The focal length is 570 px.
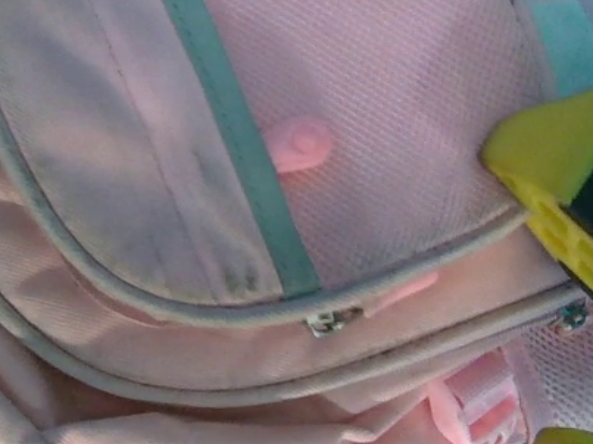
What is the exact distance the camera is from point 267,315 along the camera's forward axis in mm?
148

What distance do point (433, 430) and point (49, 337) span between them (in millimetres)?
126

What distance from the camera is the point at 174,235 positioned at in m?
0.145

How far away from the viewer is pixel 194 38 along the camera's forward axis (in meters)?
0.146

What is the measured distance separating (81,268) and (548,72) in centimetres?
14.4

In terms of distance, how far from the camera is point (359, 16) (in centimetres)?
16.4

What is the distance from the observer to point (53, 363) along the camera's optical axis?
14.8 cm

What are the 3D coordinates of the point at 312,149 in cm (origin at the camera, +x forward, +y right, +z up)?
(15.6, 0.4, 1.9)

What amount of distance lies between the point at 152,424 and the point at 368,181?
9.0 centimetres

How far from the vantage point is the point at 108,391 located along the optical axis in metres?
0.154

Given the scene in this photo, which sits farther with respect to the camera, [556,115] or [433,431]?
[433,431]

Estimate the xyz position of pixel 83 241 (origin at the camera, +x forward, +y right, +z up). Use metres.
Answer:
(0.141, -0.054, -0.005)

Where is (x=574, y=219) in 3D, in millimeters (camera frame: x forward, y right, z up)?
(136, 62, 0)

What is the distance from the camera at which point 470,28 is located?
0.566 feet

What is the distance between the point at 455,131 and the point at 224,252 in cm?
7.5

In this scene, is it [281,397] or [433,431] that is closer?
[281,397]

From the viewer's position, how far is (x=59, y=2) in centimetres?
13.9

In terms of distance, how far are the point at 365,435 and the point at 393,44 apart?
11.6 cm

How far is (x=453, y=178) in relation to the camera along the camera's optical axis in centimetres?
16.8

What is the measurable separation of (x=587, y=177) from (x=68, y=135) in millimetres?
123

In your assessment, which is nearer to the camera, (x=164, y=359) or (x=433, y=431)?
(x=164, y=359)
